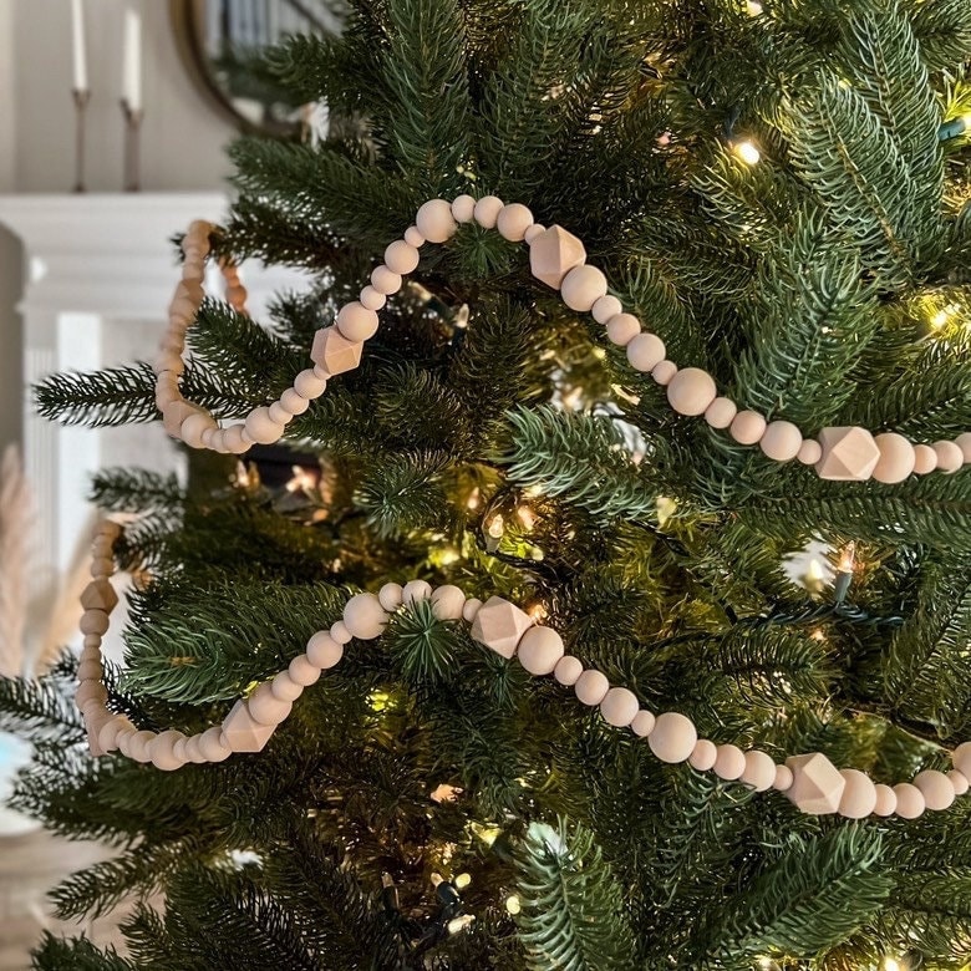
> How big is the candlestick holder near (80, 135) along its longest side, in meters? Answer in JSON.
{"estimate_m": 0.184}
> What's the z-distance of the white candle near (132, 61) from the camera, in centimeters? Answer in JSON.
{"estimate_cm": 256.2}
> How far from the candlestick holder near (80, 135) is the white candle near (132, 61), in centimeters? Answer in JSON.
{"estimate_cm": 21.8}
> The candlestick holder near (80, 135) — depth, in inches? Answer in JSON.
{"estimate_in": 106.6}
